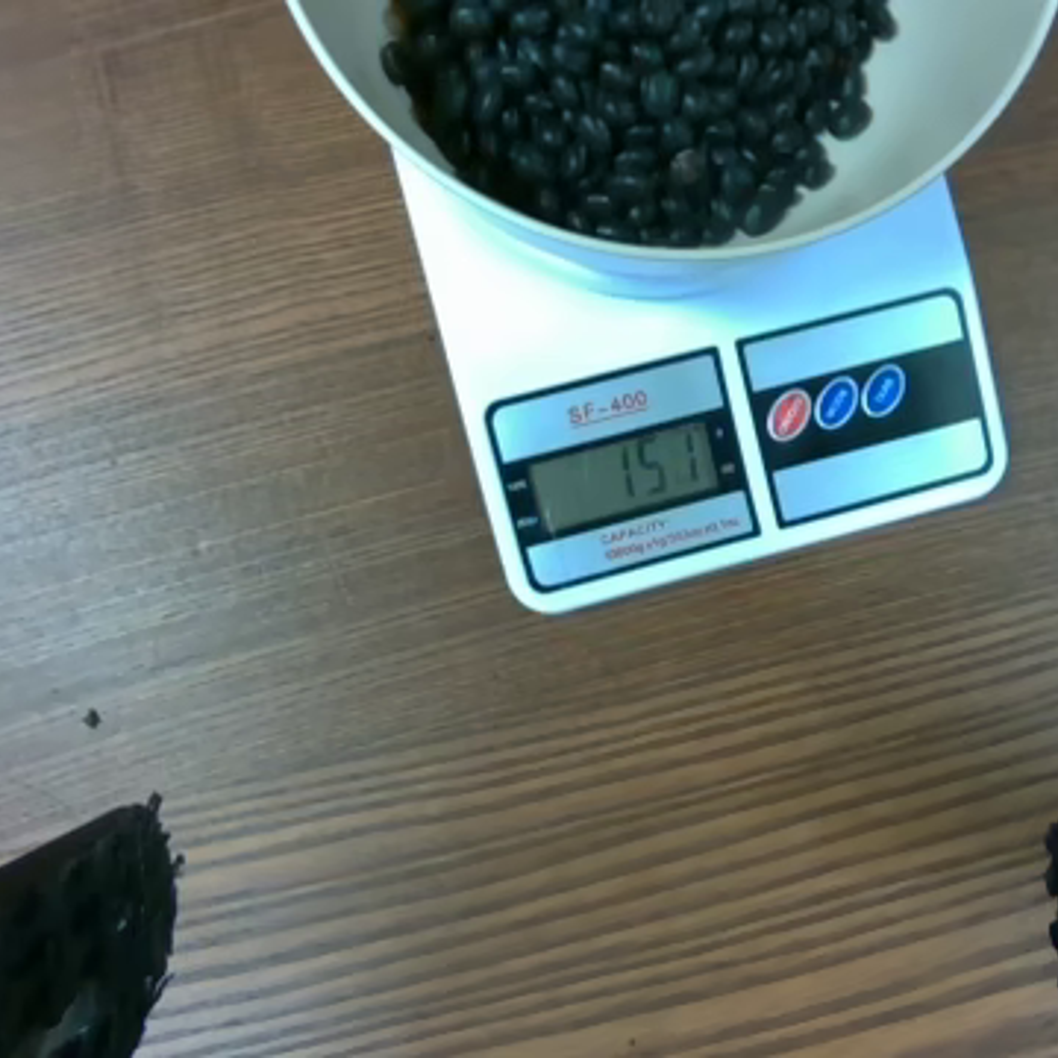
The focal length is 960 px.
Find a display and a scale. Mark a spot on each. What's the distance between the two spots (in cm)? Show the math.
Display: at (618, 480), depth ~ 27.1 cm
Scale: at (709, 427), depth ~ 27.2 cm
Gap in the image plane ~ 3.0 cm
Depth gap = 27.2 - 27.1 = 0.1 cm
Straight-line distance = sqrt(gap in the image plane**2 + depth gap**2) = sqrt(3.0**2 + 0.1**2) = 3.0 cm
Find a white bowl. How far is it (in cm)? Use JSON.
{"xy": [944, 74], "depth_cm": 21.9}
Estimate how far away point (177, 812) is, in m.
0.28
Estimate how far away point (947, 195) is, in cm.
27.6
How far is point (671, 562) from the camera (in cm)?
27.5
